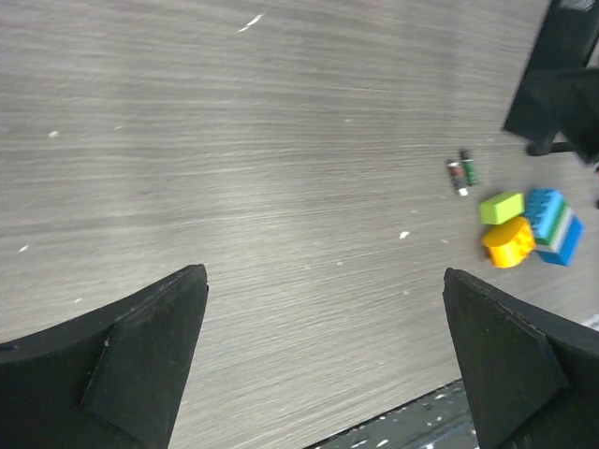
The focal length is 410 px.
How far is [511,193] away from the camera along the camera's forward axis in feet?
1.540

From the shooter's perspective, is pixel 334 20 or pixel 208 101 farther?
pixel 334 20

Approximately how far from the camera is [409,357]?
1.432 feet

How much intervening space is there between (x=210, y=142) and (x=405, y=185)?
0.664 feet

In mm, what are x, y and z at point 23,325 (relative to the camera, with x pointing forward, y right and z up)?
(266, -172, -63)

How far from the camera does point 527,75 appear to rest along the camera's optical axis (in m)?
0.269

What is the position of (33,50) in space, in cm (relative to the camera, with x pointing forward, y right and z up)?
(25.3, -15.8, 10.4)

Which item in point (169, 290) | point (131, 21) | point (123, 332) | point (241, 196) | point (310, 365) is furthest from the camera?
point (310, 365)

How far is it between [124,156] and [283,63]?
14.3cm

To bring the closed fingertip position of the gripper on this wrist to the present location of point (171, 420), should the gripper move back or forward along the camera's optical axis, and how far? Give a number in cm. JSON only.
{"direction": "back", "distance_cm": 2.8}

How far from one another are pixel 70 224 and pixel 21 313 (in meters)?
0.062

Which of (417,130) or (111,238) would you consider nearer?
(111,238)

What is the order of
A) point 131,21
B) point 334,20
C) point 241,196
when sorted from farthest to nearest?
point 334,20
point 241,196
point 131,21

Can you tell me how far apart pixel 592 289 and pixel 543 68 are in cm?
53.8

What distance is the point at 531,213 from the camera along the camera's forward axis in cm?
49.3

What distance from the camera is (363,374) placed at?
0.407 m

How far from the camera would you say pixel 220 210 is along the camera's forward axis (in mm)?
318

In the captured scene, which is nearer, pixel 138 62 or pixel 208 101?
pixel 138 62

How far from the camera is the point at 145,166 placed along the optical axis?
290 millimetres

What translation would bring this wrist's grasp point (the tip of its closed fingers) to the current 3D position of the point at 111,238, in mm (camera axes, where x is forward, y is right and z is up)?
(135, -136, 9)

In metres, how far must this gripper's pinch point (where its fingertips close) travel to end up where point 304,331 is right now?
0.232

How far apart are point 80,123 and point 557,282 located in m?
0.626

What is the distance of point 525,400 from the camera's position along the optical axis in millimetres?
84

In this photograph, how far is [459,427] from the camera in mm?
485

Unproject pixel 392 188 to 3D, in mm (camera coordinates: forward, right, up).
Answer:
(399, 94, 36)

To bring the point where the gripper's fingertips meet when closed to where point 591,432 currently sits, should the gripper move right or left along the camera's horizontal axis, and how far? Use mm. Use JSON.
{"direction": "right", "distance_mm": 40}

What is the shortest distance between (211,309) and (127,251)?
0.077 meters
